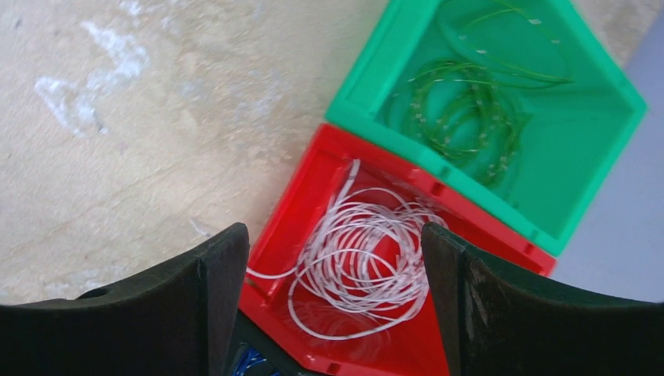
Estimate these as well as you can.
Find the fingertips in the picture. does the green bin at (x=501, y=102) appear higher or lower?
higher
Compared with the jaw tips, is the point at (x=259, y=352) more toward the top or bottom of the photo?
bottom
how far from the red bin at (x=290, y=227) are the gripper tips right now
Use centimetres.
5.4
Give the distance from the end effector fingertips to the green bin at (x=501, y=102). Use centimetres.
19.5
